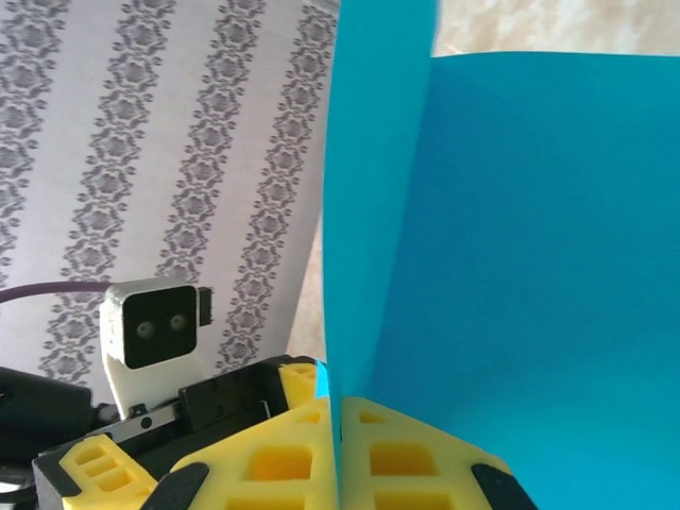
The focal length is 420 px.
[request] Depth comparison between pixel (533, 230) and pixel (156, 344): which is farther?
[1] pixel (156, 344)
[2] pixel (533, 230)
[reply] [1] pixel (156, 344)
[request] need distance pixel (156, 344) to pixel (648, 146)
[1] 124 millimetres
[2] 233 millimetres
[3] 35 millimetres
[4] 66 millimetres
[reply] [2] 233 millimetres
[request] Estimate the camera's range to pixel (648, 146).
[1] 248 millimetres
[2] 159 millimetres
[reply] [2] 159 millimetres
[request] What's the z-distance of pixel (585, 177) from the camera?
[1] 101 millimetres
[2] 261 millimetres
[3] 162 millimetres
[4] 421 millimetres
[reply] [3] 162 millimetres
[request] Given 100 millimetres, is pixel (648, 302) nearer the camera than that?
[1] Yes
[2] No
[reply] [2] No
